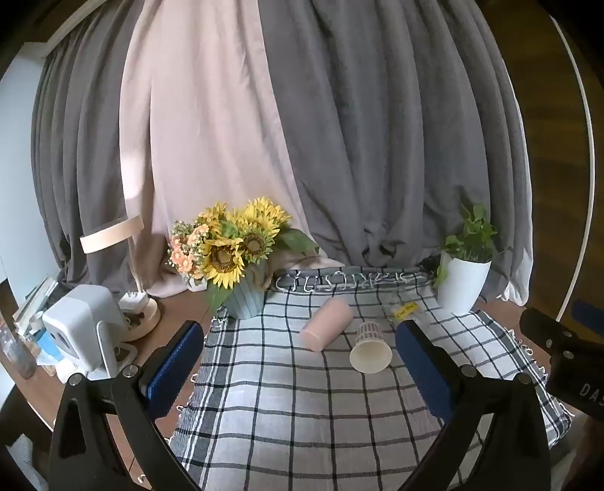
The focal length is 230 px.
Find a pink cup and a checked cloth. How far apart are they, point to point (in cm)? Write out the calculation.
Pink cup: pixel (328, 323), depth ~ 44.4 cm
Checked cloth: pixel (273, 415), depth ~ 30.8 cm
Offset across the image ~ 15.7 cm
Depth offset = 44.4 - 30.8 = 13.6 cm
Distance = sqrt(offset across the image**2 + depth offset**2) = sqrt(15.7**2 + 13.6**2) = 20.8 cm
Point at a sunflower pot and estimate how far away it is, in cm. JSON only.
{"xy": [244, 302], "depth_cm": 52.8}
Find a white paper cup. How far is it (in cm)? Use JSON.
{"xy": [372, 353], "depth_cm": 36.4}
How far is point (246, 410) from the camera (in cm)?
31.5
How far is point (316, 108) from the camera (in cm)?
45.9
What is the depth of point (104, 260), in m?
0.634
